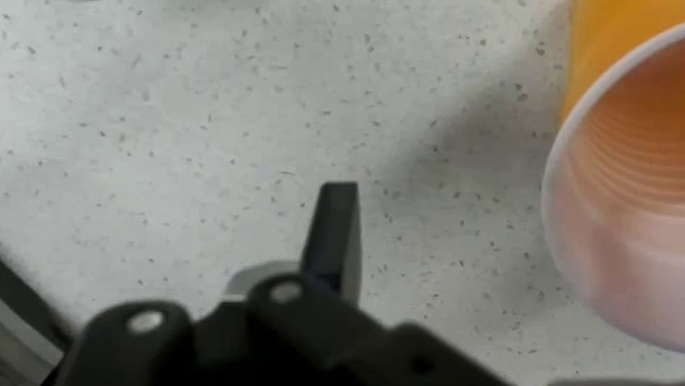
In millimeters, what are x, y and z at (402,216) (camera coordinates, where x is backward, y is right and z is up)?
(-321, 24, -9)

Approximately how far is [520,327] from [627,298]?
0.151 meters

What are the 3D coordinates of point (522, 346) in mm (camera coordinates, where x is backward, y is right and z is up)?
(-345, 78, -66)

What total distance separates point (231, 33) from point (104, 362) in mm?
203

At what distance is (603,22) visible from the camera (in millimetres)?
199

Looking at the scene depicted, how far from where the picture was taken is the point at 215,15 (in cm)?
28.9

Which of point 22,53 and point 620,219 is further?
point 22,53

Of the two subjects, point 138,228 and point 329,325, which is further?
point 138,228

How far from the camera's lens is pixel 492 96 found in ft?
0.944

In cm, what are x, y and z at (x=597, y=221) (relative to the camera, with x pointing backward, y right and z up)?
(-20.3, 6.6, -0.8)

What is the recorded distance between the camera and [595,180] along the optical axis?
0.699 feet

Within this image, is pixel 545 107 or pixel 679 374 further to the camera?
pixel 679 374

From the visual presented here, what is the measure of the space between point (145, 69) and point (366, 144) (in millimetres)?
87

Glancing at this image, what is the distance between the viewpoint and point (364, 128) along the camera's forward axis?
30.3 cm

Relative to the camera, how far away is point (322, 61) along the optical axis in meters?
0.291

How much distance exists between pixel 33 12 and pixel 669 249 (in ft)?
0.768

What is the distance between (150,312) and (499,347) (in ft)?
0.845

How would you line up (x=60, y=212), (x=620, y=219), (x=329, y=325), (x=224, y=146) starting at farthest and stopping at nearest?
(x=60, y=212) → (x=224, y=146) → (x=620, y=219) → (x=329, y=325)

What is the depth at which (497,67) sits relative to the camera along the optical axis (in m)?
0.281

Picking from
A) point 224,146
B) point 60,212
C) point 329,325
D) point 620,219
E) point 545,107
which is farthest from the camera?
point 60,212

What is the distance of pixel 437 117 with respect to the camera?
0.296 m

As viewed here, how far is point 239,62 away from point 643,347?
0.674ft

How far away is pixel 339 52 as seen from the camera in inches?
11.37
